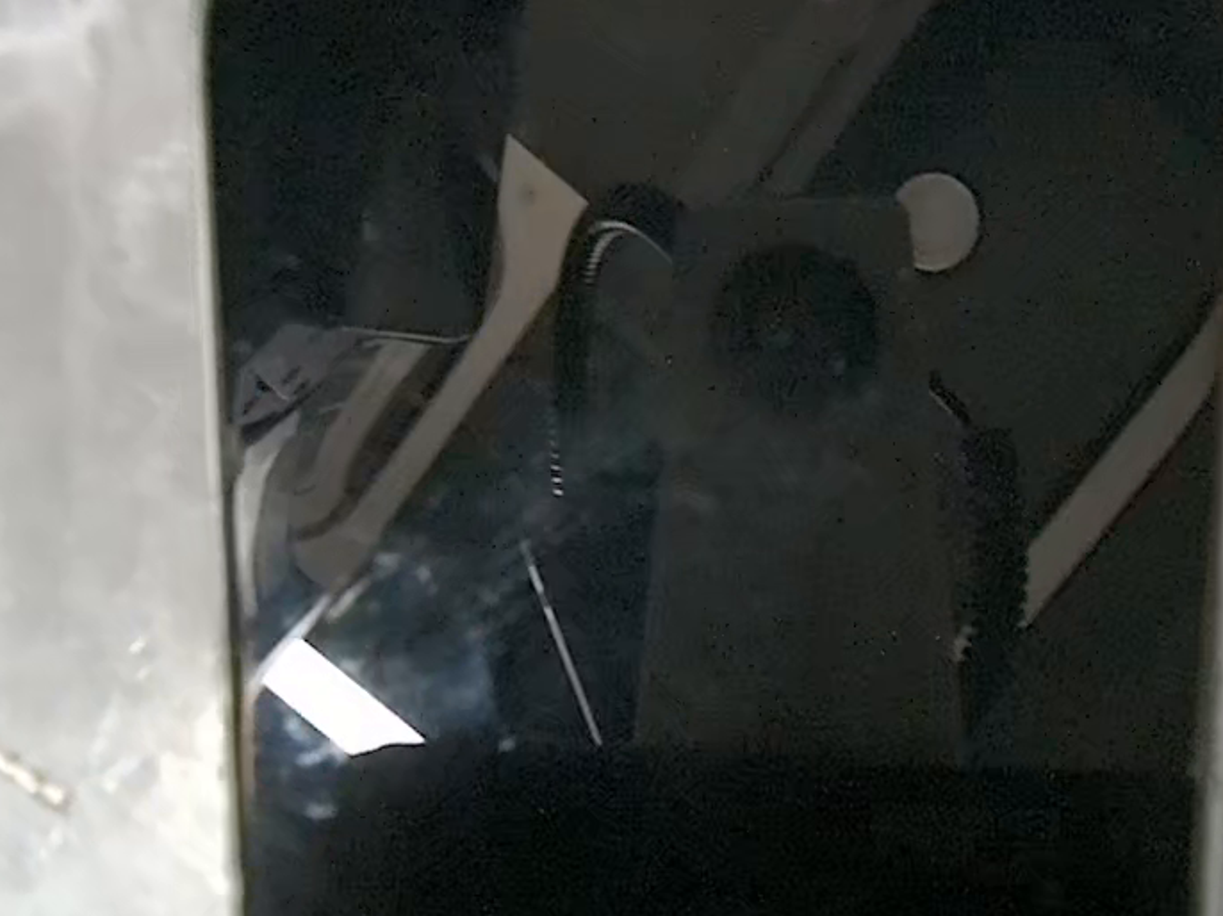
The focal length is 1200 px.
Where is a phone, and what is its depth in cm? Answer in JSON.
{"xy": [731, 177], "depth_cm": 8.9}
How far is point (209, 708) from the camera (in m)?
0.094
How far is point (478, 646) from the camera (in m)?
0.092
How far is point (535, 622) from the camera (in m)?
0.092
